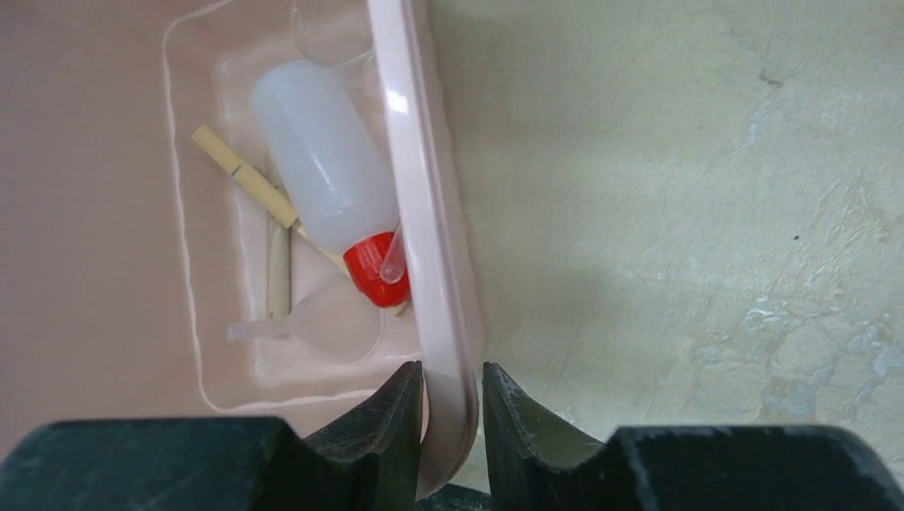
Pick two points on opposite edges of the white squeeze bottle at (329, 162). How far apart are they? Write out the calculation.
Actual span ≈ 15.1 cm
Edges: (284, 64), (396, 305)
Span in the image = sqrt((396 - 284)^2 + (305 - 64)^2) = 266 px
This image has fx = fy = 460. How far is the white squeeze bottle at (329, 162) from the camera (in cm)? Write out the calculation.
Distance = focal length * actual span / span in the image = 460 * 15.1 / 266 = 26.1 cm
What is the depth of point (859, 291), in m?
0.231
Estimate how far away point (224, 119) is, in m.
0.335
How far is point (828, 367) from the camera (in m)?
0.233
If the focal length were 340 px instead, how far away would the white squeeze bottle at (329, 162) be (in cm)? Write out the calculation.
Distance = focal length * actual span / span in the image = 340 * 15.1 / 266 = 19.3 cm
